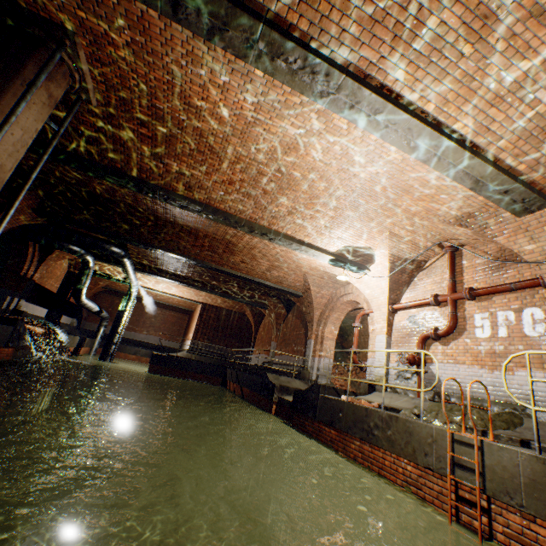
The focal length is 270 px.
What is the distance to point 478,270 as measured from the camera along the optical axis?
23.9ft

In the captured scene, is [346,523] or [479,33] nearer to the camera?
[479,33]

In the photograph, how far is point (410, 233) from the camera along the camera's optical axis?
784 cm

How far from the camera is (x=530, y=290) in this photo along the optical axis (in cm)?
606

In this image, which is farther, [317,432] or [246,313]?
[246,313]

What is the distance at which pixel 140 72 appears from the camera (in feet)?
15.9

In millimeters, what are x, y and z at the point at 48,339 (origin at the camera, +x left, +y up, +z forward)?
(10627, -3126, 12906)

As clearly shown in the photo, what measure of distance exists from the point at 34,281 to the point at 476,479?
61.9ft

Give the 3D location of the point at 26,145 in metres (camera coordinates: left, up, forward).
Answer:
(4.02, 2.08, 4.46)

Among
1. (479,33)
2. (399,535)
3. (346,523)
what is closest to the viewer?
(479,33)

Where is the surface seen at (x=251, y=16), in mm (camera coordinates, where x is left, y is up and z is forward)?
(269, 3173, 3379)

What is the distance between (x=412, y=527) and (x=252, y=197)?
7.63m

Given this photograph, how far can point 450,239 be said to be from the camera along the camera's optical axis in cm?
772

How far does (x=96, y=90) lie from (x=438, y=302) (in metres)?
9.77

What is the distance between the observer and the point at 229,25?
11.5 feet

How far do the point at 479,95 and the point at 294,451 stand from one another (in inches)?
379

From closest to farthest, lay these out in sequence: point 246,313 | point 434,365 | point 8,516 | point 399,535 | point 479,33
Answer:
point 479,33 → point 399,535 → point 434,365 → point 8,516 → point 246,313

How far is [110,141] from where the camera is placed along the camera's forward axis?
21.4ft

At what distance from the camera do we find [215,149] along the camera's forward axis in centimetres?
629

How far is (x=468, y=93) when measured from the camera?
3936mm

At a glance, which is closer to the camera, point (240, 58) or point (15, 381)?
point (240, 58)

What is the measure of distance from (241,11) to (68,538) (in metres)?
13.2

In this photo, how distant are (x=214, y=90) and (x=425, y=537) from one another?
27.1 feet
